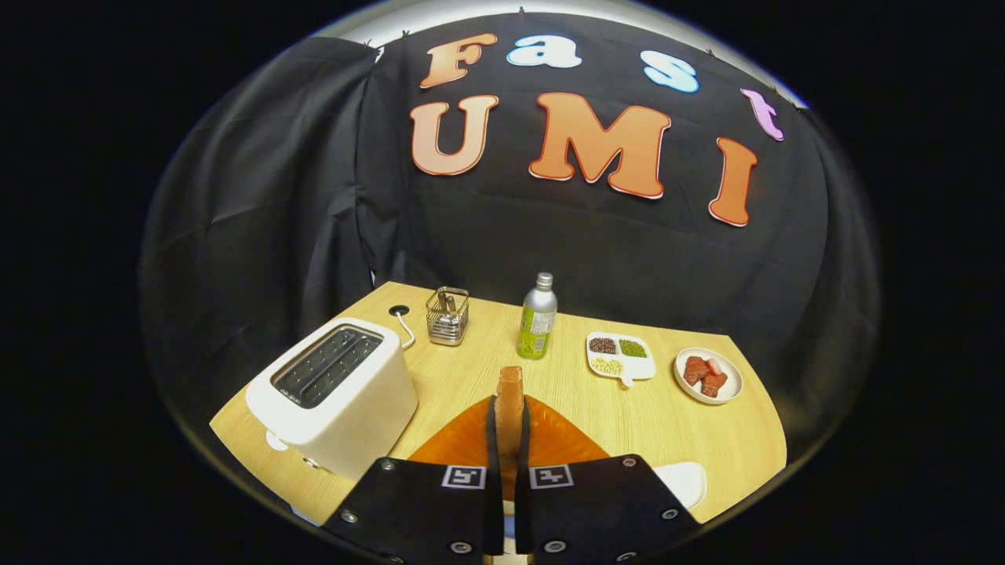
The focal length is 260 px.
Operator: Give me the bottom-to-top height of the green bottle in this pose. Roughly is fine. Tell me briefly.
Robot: Its top is 18 cm up.
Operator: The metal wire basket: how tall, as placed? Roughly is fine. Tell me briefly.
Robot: I'd say 14 cm.
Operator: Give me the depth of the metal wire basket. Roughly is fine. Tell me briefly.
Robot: 46 cm from the camera.
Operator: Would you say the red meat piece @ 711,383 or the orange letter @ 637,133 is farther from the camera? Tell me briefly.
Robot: the orange letter
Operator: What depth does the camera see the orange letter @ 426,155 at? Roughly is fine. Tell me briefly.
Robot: 68 cm from the camera.
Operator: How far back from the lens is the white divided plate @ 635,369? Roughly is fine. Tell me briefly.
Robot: I'd estimate 46 cm.
